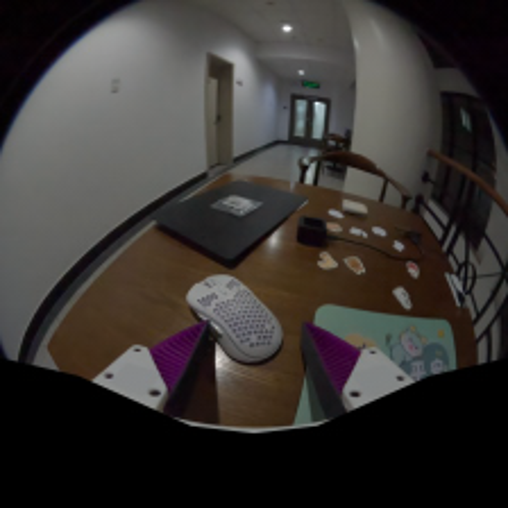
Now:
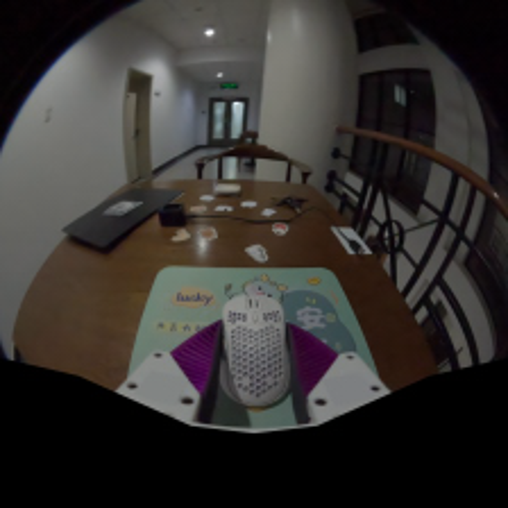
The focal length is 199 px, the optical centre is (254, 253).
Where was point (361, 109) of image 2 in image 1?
[436, 129]
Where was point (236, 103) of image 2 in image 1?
[318, 103]
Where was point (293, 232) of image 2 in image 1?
[423, 275]
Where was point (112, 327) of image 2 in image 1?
[264, 381]
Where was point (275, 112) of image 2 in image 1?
[370, 122]
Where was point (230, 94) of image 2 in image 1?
[311, 93]
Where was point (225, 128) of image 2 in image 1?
[307, 126]
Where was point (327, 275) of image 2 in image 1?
[447, 327]
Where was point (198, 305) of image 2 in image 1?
hidden
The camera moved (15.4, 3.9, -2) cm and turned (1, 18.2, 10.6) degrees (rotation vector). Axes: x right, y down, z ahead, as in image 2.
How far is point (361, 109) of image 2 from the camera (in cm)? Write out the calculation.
Same point in image 1: (436, 129)
Lens distortion: too large to triangulate
Depth by eye ≈ 418.7 cm
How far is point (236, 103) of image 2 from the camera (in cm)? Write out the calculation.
Same point in image 1: (318, 103)
Lens distortion: too large to triangulate
Depth by eye ≈ 525.7 cm
